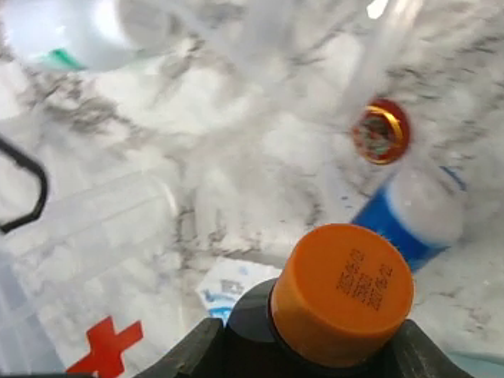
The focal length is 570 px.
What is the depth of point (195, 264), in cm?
36.8
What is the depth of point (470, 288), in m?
0.24
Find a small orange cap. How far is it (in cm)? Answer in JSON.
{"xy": [341, 299], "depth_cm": 11.3}
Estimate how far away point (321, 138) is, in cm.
25.3
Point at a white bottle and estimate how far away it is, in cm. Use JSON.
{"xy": [93, 22], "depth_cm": 25.6}
